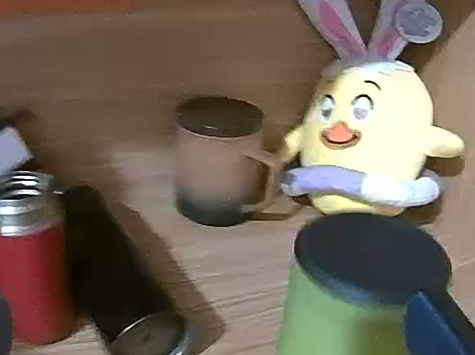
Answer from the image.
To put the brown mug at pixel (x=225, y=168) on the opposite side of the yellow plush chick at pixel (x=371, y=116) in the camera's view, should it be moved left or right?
Right
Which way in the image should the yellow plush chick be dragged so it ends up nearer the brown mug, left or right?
Left
